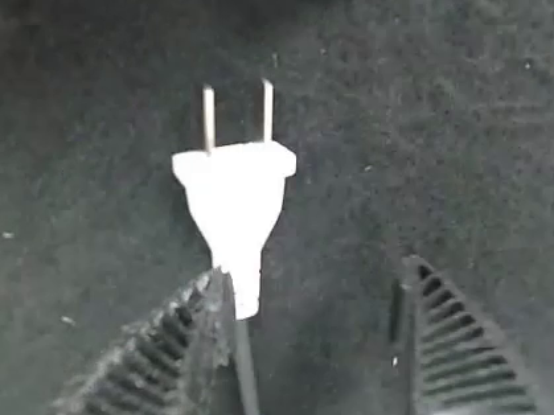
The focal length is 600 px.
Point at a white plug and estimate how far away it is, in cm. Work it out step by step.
Pixel: (233, 183)
Opposite edges: (192, 214), (284, 183)
Apparent size = √((284 - 192)² + (214 - 183)²) = 97 px
Physical size ≈ 2.1 cm
Distance = focal length × physical size / apparent size = 600 × 2.1 / 97 = 13.0 cm
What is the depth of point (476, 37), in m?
0.141
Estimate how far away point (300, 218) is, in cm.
13.9
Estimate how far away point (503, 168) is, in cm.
15.3
